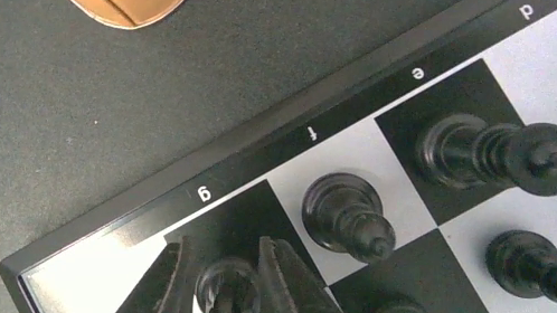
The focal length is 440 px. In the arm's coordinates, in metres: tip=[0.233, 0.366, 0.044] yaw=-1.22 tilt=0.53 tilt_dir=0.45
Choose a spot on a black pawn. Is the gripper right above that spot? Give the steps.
Black pawn: pixel (343, 219)
Going straight down, the gripper lands at: (230, 245)
Error right in the image ≈ 0.025 m
Error up in the image ≈ 0.010 m
Image right, in the arm's axes = (cos(yaw), sin(yaw)) = (cos(-1.22), sin(-1.22)) = (0.344, -0.939)
Image up, in the arm's axes = (-sin(yaw), cos(yaw)) = (0.939, 0.344)
Move = error right * image right + error up * image up = 0.025 * (0.344, -0.939) + 0.010 * (0.939, 0.344) = (0.018, -0.020) m
Target = tip + move = (0.233, 0.366) + (0.018, -0.020) = (0.251, 0.346) m
Distance to move = sqrt(0.018^2 + (-0.020)^2) = 0.027 m
Lined up (within 0.02 m)? 0.027 >= 0.02, so no
